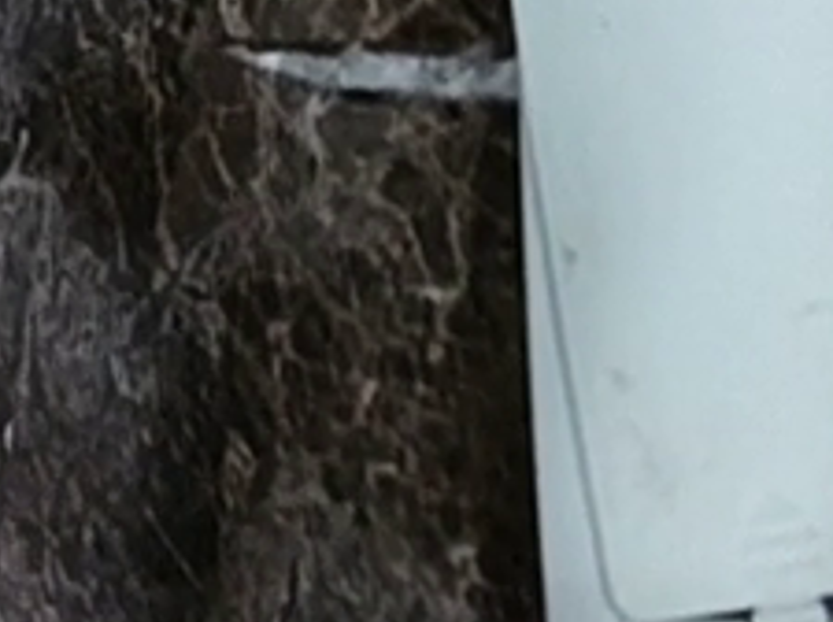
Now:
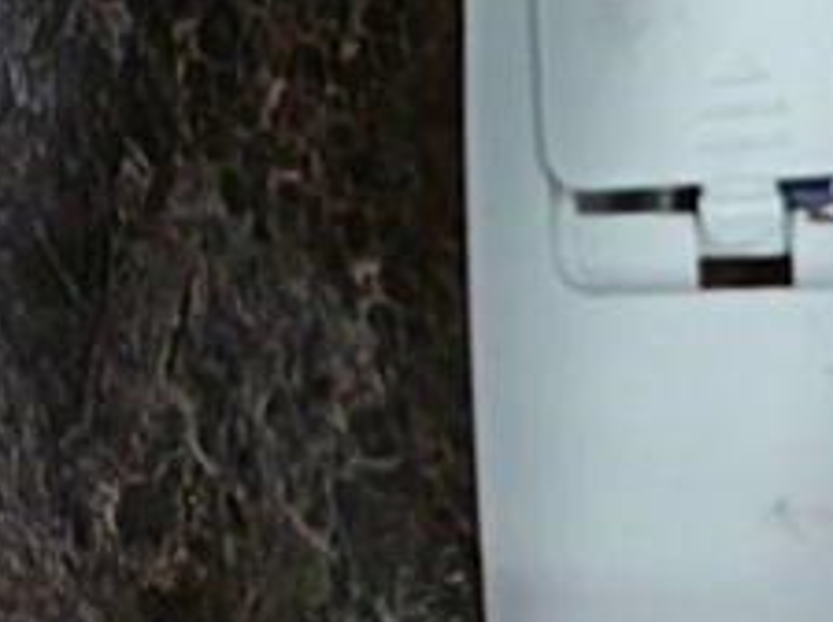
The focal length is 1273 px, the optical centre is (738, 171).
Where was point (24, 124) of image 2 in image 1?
[128, 413]
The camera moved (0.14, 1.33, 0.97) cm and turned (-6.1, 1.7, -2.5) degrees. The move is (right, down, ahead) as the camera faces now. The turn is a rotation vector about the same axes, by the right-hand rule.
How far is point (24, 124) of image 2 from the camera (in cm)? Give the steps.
In image 1: (128, 413)
Lens distortion: too large to triangulate
Depth ≈ 10.3 cm
